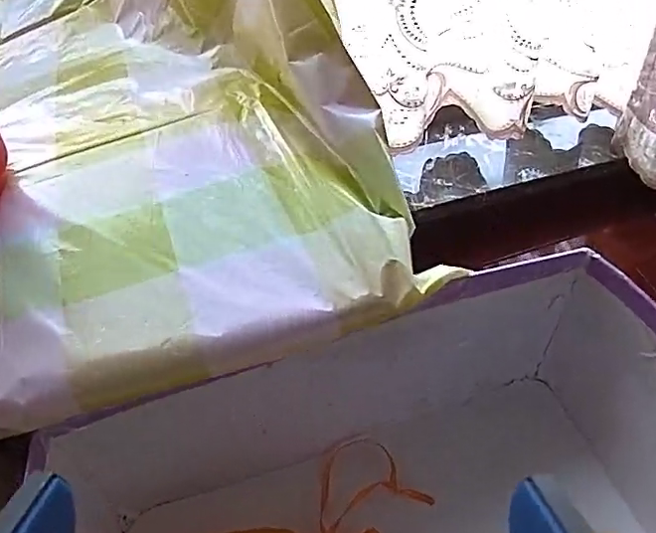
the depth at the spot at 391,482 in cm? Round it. ~34 cm
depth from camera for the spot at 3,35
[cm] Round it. ~50 cm
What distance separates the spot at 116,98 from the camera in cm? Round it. ~40 cm
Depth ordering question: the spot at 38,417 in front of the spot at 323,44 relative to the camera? Yep
